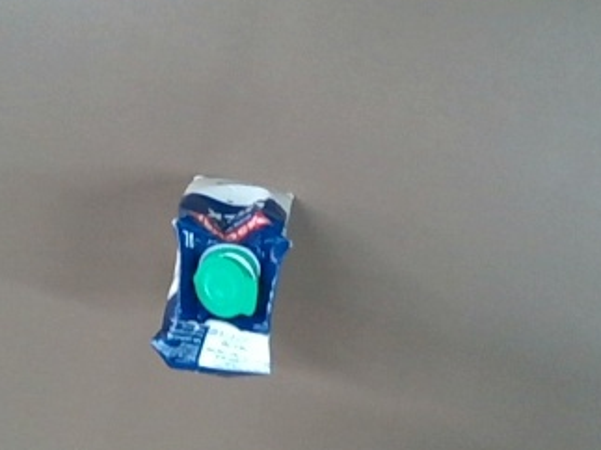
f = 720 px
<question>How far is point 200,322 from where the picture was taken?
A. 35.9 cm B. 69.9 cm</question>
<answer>A</answer>
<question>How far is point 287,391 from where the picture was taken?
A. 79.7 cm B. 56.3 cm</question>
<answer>B</answer>
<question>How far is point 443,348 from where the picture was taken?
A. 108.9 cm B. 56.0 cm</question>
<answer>B</answer>
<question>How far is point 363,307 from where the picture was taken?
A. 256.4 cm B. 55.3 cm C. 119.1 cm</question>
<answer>B</answer>
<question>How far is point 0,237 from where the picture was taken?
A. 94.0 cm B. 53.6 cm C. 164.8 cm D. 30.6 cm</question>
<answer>B</answer>
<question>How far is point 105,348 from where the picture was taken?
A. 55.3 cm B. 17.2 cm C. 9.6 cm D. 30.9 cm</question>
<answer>A</answer>
